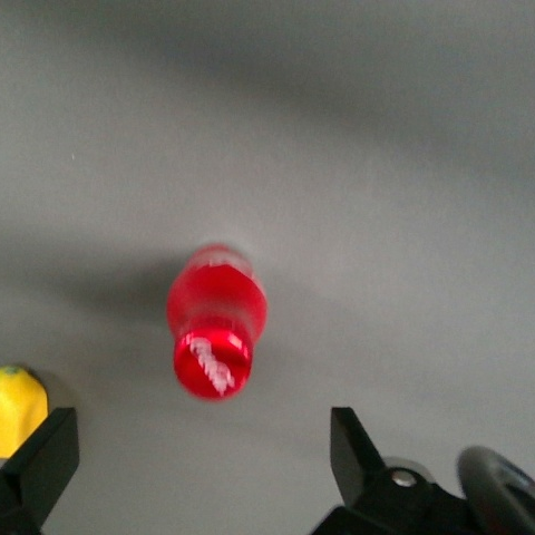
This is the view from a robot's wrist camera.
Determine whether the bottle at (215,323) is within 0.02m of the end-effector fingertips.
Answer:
no
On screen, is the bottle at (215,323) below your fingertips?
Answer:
no
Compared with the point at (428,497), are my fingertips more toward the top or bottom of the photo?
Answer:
top
